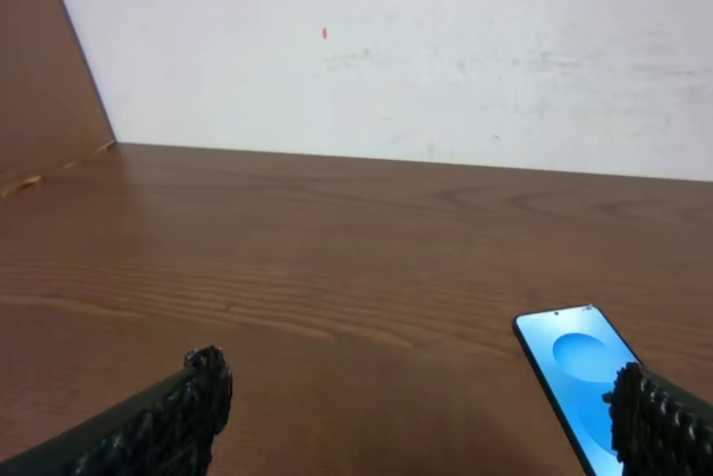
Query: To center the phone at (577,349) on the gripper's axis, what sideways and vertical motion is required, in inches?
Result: right by 4.6 inches; down by 5.5 inches
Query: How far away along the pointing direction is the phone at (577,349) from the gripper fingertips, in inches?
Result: 6.9 inches
